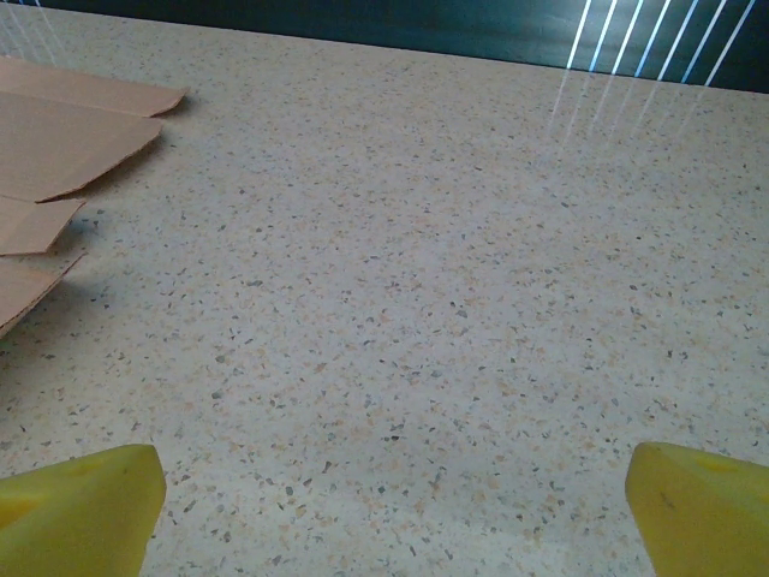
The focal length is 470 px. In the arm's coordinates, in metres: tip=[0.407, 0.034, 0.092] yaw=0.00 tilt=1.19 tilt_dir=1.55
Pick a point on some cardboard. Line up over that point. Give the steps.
Cardboard: pixel (25, 285)
Going straight down, the gripper lands at: (381, 564)
Offset right in the picture ≈ -0.168 m
Offset up in the picture ≈ 0.111 m
Picture right, in the arm's axes = (cos(yaw), sin(yaw)) = (cos(0.00), sin(0.00)) = (1.000, 0.000)
Picture up, in the arm's axes = (-sin(yaw), cos(yaw)) = (0.000, 1.000)
Move = offset right × picture right + offset up × picture up = -0.168 × (1.000, 0.000) + 0.111 × (0.000, 1.000) = (-0.168, 0.111) m
Goal = tip + move = (0.407, 0.034) + (-0.168, 0.111) = (0.239, 0.145) m
Distance to move = √((-0.168)² + 0.111²) = 0.201 m
Lined up already (within 0.02 m)? 0.201 ≥ 0.02, so no
